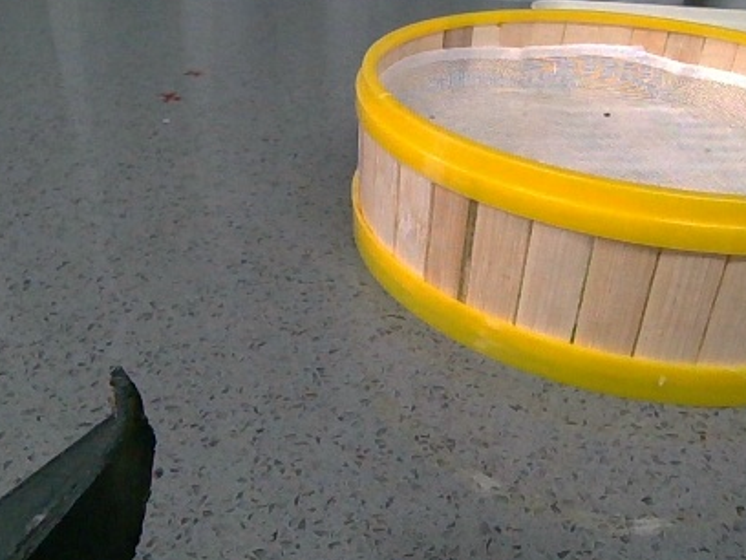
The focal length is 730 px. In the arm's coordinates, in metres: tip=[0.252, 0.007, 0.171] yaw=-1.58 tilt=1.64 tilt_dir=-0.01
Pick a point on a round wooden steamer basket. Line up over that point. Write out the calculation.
Round wooden steamer basket: at (607, 284)
Where the gripper would land: below the picture
Offset right in the picture: about 0.055 m
Offset up in the picture: about 0.101 m
Picture right, in the arm's axes = (cos(yaw), sin(yaw)) = (cos(-1.58), sin(-1.58)) = (-0.009, -1.000)
Picture up, in the arm's axes = (-sin(yaw), cos(yaw)) = (1.000, -0.009)
Move = offset right * picture right + offset up * picture up = 0.055 * (-0.009, -1.000) + 0.101 * (1.000, -0.009) = (0.101, -0.056) m
New position = tip + move = (0.252, 0.007) + (0.101, -0.056) = (0.353, -0.049) m
Length of the move = sqrt(0.101^2 + (-0.056)^2) = 0.115 m
Lined up before the move (within 0.02 m)? 0.115 >= 0.02, so no
